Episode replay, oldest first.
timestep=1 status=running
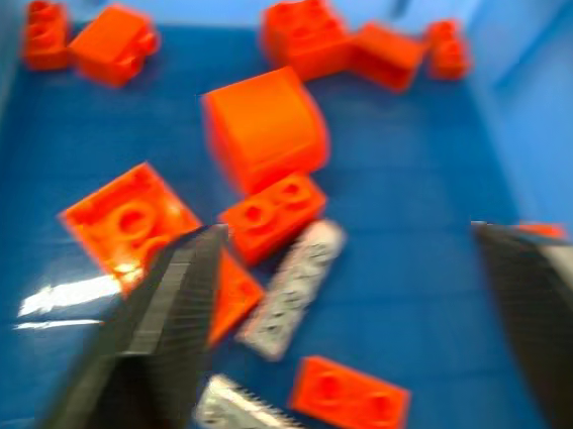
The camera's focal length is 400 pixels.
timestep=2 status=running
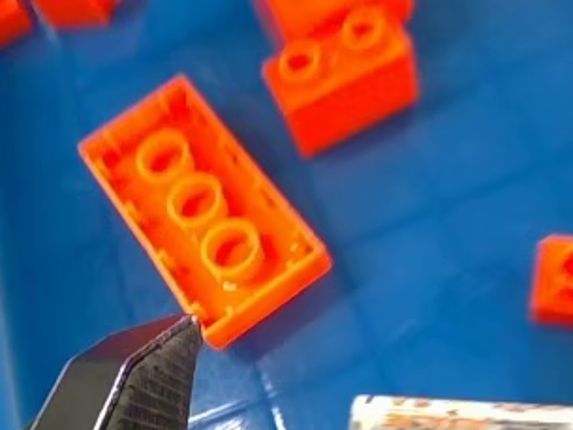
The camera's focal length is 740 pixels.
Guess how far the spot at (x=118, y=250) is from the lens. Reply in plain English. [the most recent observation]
About 193 mm.
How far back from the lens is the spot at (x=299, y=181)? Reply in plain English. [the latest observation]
Maybe 192 mm.
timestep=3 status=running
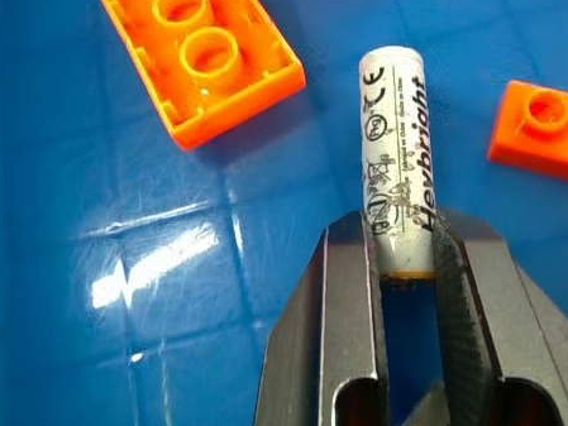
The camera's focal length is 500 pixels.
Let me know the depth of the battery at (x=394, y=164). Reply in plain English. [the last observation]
Close to 103 mm.
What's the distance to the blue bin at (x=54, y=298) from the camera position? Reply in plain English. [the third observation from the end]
Looks like 138 mm.
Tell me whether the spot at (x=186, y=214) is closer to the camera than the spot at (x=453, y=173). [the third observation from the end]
Yes.
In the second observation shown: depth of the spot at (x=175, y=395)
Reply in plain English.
Close to 89 mm.
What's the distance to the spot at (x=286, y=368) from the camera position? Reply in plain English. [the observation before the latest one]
167 mm.
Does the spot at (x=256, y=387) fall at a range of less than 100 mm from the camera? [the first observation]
No.
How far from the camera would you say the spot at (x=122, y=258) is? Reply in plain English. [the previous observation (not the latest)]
About 192 mm from the camera.
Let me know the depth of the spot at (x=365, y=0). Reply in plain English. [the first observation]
Close to 199 mm.
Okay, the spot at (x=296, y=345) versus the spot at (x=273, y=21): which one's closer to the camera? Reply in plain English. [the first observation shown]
The closer one is the spot at (x=296, y=345).
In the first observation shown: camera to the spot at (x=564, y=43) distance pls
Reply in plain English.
I'd say 158 mm.
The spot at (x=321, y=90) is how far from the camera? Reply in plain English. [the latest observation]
The camera is 125 mm from the spot at (x=321, y=90).
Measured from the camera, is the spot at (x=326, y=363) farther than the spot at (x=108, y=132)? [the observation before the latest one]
No.
